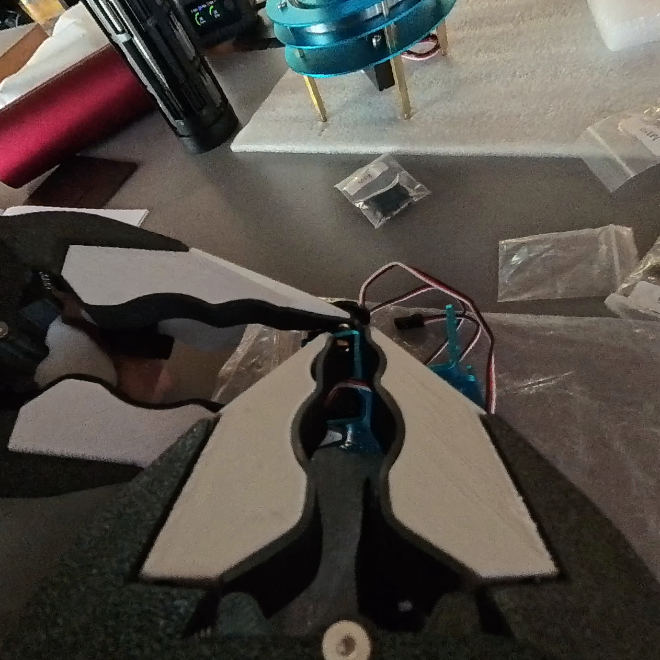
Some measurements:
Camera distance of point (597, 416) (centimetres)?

Approximately 15.8 centimetres.

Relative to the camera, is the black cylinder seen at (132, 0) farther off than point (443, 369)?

Yes.

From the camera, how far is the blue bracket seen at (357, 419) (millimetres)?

About 147 millimetres from the camera.

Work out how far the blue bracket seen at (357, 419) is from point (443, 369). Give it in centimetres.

Around 3.5 centimetres, point to point.

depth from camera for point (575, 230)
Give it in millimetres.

It's roughly 211 millimetres from the lens.

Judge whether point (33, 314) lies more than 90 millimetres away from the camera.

Yes.

